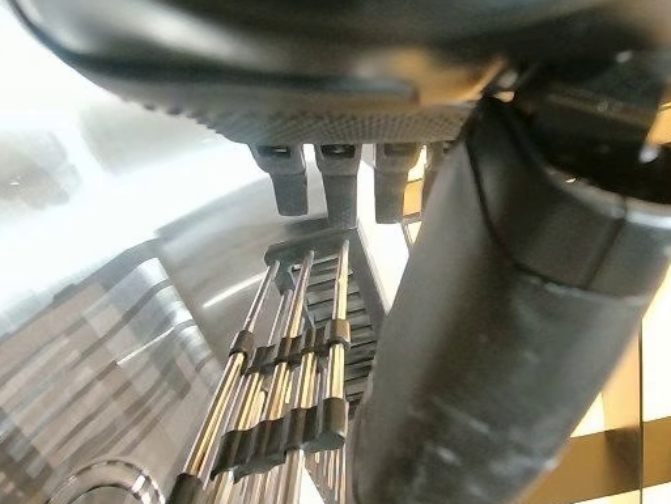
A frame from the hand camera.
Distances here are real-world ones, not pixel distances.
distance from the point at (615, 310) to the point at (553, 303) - 0.008 meters
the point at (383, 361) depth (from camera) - 0.073 meters
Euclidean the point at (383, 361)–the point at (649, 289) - 0.044 meters
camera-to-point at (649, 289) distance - 0.045 meters
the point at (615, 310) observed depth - 0.046 meters
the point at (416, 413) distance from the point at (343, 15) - 0.058 meters
